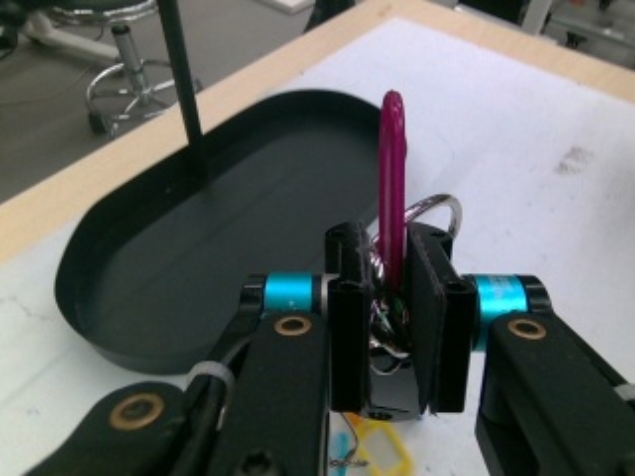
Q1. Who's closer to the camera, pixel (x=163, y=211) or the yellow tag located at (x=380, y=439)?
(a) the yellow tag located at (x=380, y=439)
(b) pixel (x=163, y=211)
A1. (a) the yellow tag located at (x=380, y=439)

